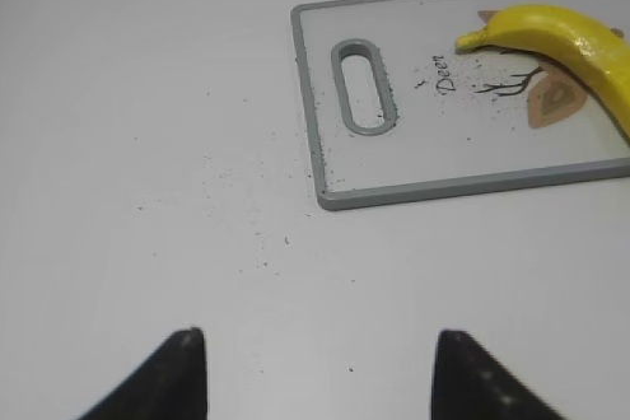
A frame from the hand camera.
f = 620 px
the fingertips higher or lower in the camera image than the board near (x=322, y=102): Lower.
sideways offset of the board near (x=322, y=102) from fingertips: Right 0.9 cm.
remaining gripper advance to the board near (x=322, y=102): 37.5 cm.
